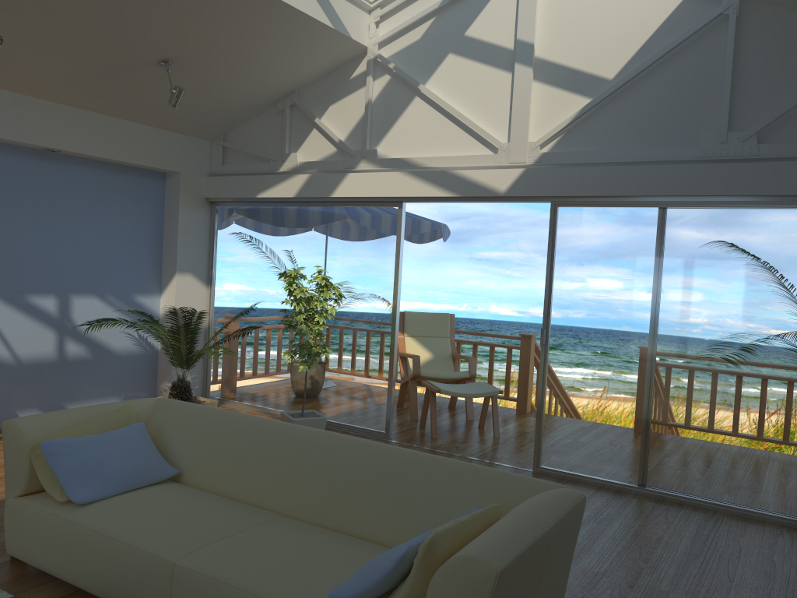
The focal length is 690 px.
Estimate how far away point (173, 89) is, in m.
5.16
